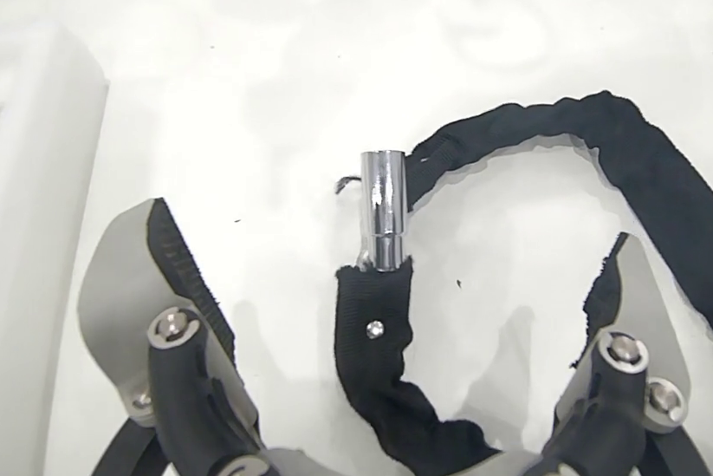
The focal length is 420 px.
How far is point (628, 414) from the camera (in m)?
0.071
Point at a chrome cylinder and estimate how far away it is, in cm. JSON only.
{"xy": [381, 167], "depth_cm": 17.1}
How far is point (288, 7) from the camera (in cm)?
27.7
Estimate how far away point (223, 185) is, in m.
0.212
